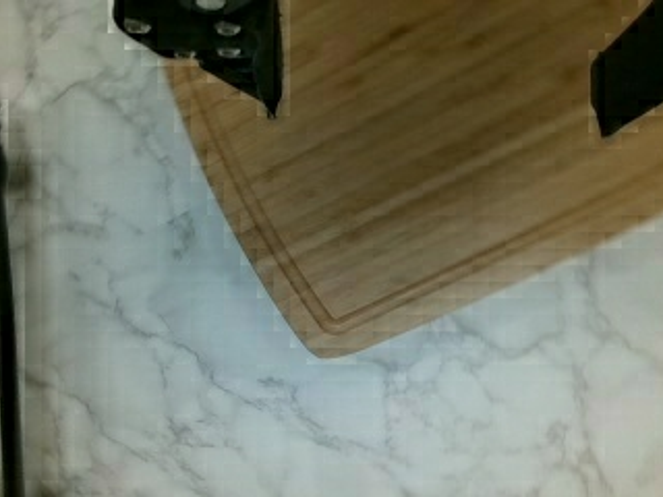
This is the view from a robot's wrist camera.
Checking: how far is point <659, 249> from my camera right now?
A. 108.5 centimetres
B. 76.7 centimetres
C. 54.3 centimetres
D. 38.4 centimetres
D.
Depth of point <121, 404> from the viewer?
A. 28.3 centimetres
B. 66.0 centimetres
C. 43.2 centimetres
C.
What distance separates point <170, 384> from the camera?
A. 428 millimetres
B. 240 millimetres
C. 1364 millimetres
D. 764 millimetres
A.
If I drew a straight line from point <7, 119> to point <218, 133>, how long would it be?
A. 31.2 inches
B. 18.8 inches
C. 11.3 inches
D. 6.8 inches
D.
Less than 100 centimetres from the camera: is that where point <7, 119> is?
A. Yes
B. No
A.
